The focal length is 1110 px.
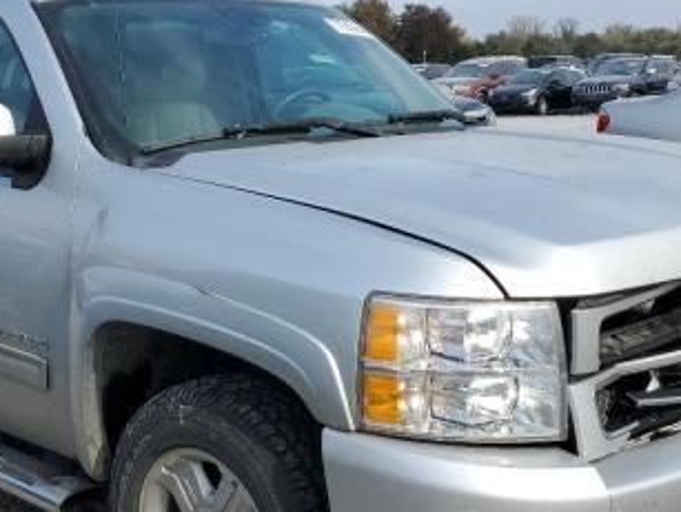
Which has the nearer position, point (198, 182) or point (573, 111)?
point (198, 182)

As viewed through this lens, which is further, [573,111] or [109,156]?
[573,111]

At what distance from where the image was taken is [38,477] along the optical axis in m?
3.21

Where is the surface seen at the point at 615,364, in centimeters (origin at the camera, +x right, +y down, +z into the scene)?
(58, 23, 243)

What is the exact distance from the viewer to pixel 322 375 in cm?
240

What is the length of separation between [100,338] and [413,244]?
3.33ft

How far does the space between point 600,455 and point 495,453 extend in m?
0.23

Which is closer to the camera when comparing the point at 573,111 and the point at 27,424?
the point at 27,424

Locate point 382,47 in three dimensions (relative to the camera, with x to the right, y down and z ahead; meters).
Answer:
(0.16, -0.80, 4.36)

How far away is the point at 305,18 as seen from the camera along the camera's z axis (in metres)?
4.13

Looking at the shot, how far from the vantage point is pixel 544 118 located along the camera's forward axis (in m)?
27.7

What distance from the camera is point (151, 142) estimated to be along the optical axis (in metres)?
3.10

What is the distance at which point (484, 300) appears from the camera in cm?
231

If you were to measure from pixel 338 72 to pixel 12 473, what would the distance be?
1.74m

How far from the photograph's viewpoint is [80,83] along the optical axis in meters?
3.19

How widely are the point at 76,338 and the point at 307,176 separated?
789 mm

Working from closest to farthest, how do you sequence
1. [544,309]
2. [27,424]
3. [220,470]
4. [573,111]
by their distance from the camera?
1. [544,309]
2. [220,470]
3. [27,424]
4. [573,111]

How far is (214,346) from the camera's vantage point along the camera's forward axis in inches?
104

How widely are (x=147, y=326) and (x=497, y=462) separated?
3.25ft

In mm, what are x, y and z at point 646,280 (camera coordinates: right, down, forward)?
(651, 55, 2453)

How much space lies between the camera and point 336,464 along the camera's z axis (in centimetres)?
238

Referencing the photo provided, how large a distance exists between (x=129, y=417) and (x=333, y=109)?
1.21 m

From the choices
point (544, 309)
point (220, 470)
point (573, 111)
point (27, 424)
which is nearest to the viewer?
point (544, 309)
